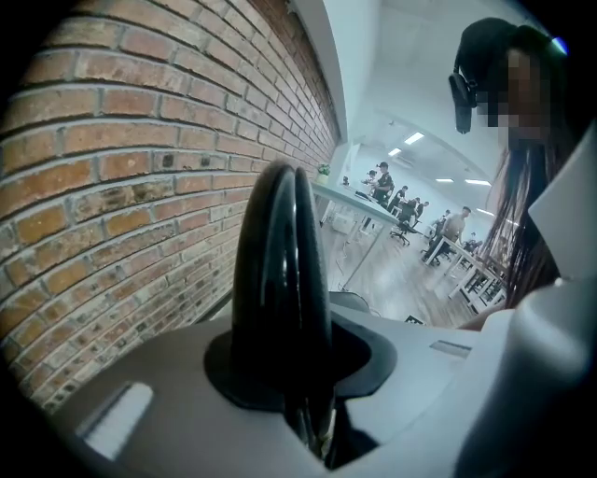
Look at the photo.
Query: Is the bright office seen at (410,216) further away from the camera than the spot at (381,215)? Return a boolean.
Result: True
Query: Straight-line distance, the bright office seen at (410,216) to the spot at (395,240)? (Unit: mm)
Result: 871 mm.
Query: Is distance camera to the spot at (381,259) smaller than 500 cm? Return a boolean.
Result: True
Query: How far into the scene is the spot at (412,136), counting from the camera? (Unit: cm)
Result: 284.5 cm.
